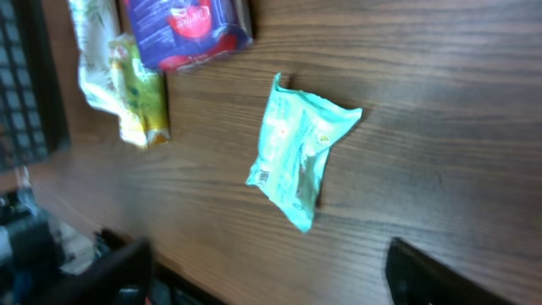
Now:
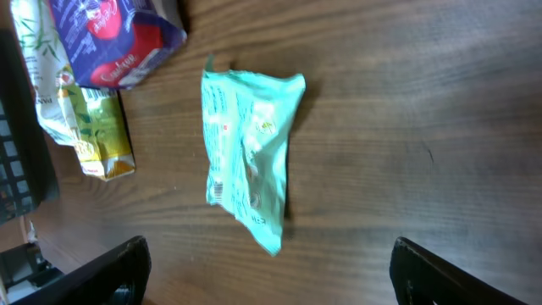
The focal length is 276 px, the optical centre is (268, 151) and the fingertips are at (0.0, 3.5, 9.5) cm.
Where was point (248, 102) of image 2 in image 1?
[313, 119]
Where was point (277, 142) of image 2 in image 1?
[324, 150]
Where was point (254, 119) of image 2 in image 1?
[315, 133]
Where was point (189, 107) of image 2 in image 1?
[240, 101]
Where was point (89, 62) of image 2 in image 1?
[162, 50]
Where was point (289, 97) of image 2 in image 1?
[346, 122]
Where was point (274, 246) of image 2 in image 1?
[306, 226]
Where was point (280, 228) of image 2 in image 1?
[312, 214]
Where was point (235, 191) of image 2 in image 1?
[283, 182]
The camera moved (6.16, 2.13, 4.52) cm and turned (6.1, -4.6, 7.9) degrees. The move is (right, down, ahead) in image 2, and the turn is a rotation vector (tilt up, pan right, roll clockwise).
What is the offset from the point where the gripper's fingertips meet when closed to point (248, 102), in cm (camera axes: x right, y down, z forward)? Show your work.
Same point in image 1: (313, 119)
Lens distortion: small
With the camera's turn undone = (313, 119) rotated by (-6.1, 4.6, -7.9) degrees = (333, 141)
Disparity in x = 333 - 248 = 85 px
Pixels from centre = 333 - 268 = 65 px
Depth = (focal length × move right - pixels from centre × move ahead) / disparity = (276 × 6.16 - 65 × 4.52) / 85 = (1700.16 - 293.8) / 85 = 1406.36 / 85 = 16.5 cm
Right of the camera = (x - centre x) × depth / focal length = (248 - 268) × 16.5 / 276 = -1.2 cm
Down from the camera = (y - centre y) × depth / focal length = (102 - 151) × 16.5 / 276 = -2.9 cm
Offset = (right, down, depth) - fingertips = (-1.2, -2.9, 16.5) - (0.0, 3.5, 9.5) = (-1.2, -6.4, 7.0) cm
Between the fingers? no
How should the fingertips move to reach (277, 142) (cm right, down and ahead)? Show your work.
Same point in image 1: (324, 150)
Lens distortion: small
With the camera's turn undone = (324, 150) rotated by (-6.1, 4.6, -7.9) degrees = (349, 170)
Disparity in x = 349 - 277 = 72 px
Pixels from centre = 349 - 268 = 81 px
Depth = (focal length × move right - pixels from centre × move ahead) / disparity = (276 × 6.16 - 81 × 4.52) / 72 = (1700.16 - 366.12) / 72 = 1334.04 / 72 = 18.5 cm
Right of the camera = (x - centre x) × depth / focal length = (277 - 268) × 18.5 / 276 = 0.6 cm
Down from the camera = (y - centre y) × depth / focal length = (142 - 151) × 18.5 / 276 = -0.6 cm
Offset = (right, down, depth) - fingertips = (0.6, -0.6, 18.5) - (0.0, 3.5, 9.5) = (0.6, -4.1, 9.0) cm
Between the fingers? no
